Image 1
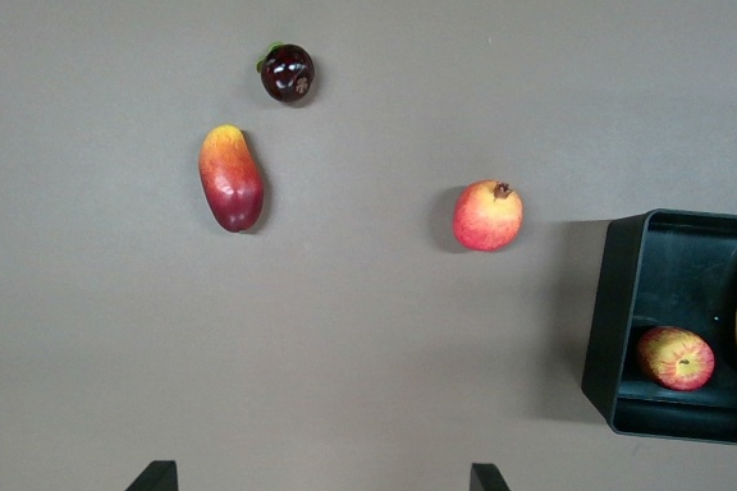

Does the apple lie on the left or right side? right
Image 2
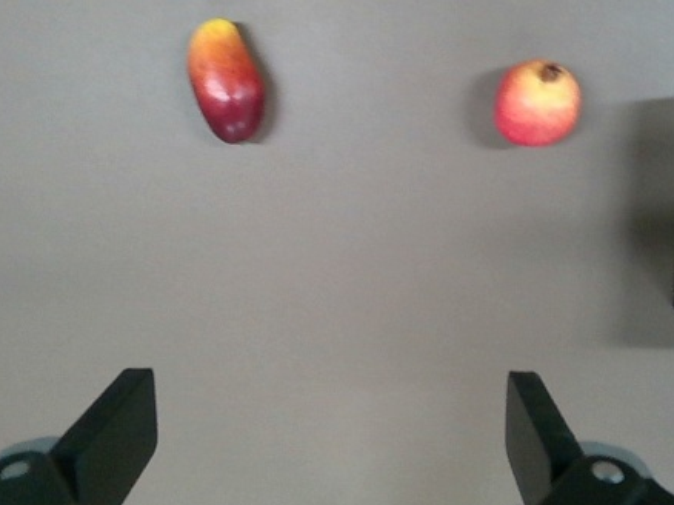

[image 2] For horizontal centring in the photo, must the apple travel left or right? left
